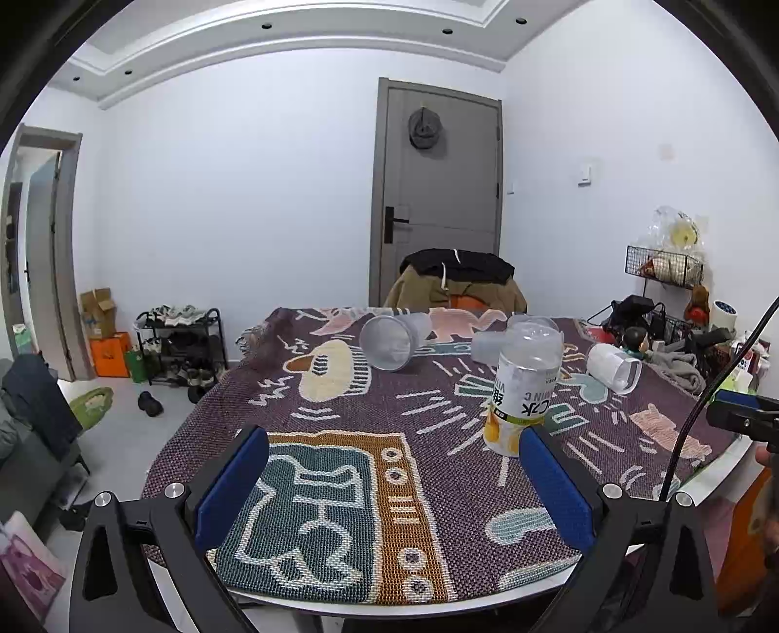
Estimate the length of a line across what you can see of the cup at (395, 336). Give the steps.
Real span ≈ 8.2 cm
Opposite edges: (394, 315), (398, 369)
Span in the image = √((398 - 394)² + (369 - 315)²) = 54 px
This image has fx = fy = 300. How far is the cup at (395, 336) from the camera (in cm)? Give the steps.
Depth = focal length · real span / span in the image = 300 · 8.2 / 54 = 45.6 cm
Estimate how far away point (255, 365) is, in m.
0.391
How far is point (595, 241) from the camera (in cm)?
104.9
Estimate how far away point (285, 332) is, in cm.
55.5
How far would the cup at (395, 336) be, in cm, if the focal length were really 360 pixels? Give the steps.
Depth = focal length · real span / span in the image = 360 · 8.2 / 54 = 54.7 cm
